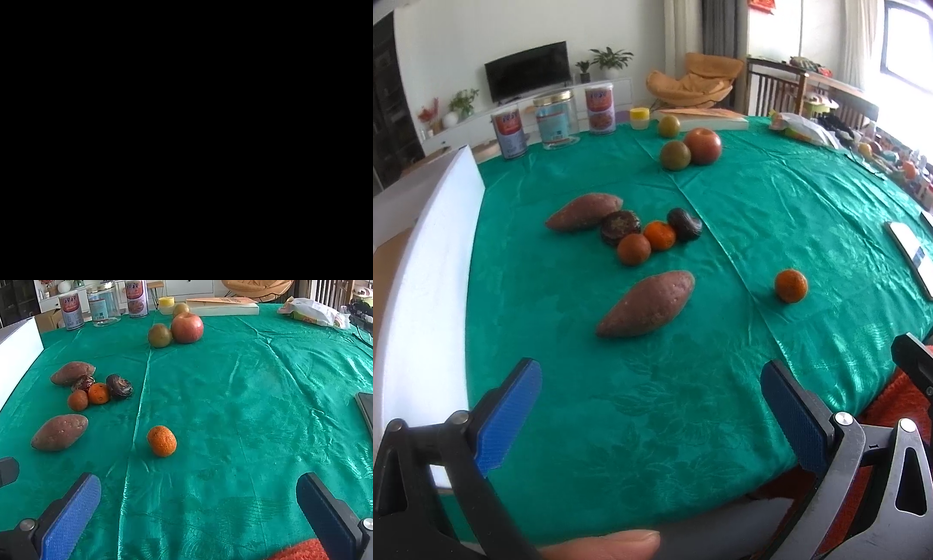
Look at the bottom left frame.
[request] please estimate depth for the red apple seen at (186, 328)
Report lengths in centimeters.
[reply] 43.4 cm
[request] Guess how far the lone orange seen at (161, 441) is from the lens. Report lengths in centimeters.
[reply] 22.5 cm
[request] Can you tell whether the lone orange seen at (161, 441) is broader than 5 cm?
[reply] No
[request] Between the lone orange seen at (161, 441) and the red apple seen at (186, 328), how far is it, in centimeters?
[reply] 28.2 cm
